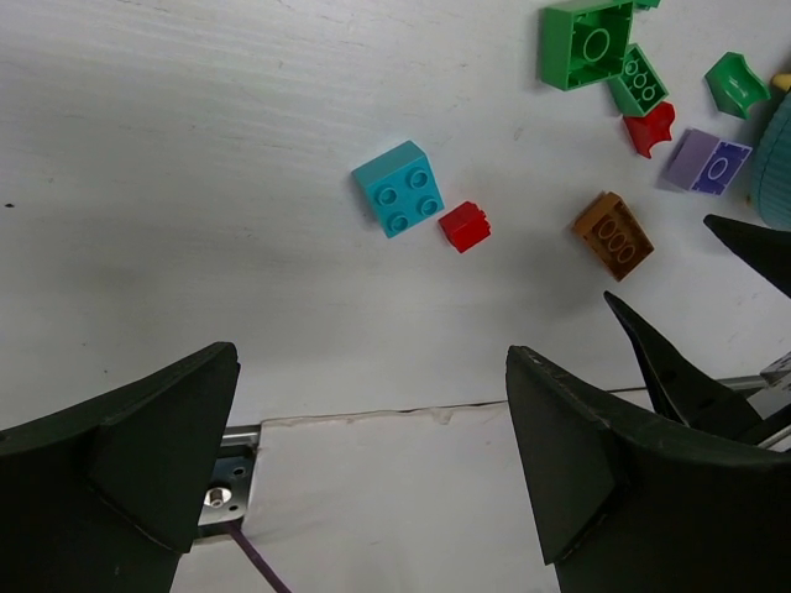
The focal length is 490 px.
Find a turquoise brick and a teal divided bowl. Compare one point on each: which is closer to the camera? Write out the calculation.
Turquoise brick: pixel (397, 182), depth ≈ 21.8 cm
Teal divided bowl: pixel (773, 157), depth ≈ 28.2 cm
Comparison: 21.8 < 28.2
Closer: turquoise brick
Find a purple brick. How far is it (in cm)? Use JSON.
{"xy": [707, 163], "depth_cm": 27.6}
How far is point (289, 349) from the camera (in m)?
0.280
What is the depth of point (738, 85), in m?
0.266
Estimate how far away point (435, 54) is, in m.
0.210
